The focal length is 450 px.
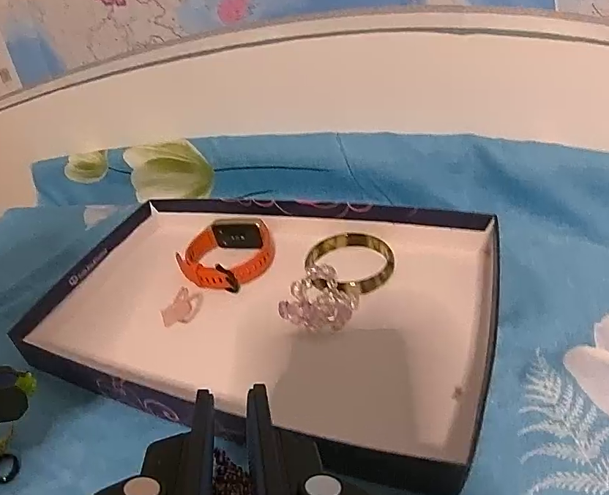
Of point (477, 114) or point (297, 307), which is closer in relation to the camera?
point (297, 307)

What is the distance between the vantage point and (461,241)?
0.988ft

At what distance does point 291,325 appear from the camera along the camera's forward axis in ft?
0.894

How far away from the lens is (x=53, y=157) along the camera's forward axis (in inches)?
22.52

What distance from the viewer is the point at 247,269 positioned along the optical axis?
0.307 metres

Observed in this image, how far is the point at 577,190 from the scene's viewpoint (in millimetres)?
322

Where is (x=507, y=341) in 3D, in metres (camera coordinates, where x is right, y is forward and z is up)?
(0.117, 0.233, -0.050)

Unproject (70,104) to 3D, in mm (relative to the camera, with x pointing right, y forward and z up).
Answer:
(-292, 503, 193)

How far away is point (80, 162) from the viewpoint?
20.77 inches

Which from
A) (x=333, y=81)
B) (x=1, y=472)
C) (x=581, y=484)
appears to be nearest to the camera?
(x=581, y=484)

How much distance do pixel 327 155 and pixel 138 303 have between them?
0.209 meters

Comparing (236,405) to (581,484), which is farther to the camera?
(236,405)

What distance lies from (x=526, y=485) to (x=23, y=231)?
21.58 inches

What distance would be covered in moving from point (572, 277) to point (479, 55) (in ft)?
0.604

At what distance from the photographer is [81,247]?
39.7 cm

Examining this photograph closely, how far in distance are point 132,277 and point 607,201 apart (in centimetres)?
40.0

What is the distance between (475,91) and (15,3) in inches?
21.32

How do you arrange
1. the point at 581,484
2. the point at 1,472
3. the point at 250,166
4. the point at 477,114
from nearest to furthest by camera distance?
1. the point at 581,484
2. the point at 1,472
3. the point at 477,114
4. the point at 250,166

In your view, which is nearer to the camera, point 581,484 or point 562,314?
point 581,484

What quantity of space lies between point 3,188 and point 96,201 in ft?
0.983

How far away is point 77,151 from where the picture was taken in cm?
54.5

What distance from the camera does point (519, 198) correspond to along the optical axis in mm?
345

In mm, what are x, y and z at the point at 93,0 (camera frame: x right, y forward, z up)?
(-217, 402, 281)
